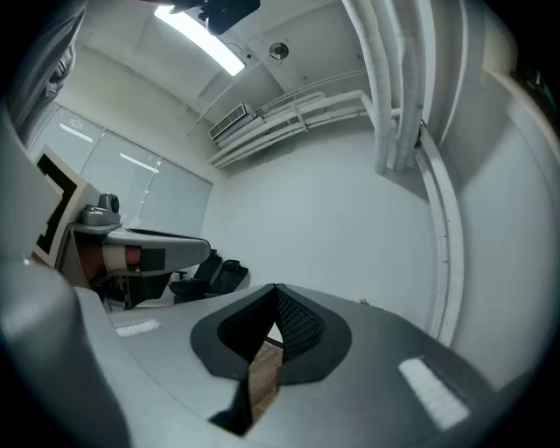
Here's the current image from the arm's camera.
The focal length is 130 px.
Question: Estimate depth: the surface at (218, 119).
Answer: approx. 2.10 metres

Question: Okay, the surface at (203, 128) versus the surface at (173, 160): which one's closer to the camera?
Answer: the surface at (173, 160)

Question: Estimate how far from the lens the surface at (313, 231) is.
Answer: approx. 1.35 metres

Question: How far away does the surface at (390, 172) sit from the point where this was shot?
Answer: approx. 1.06 metres

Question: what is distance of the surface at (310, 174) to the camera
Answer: approx. 1.57 metres

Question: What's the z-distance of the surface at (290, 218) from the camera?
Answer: approx. 1.54 metres

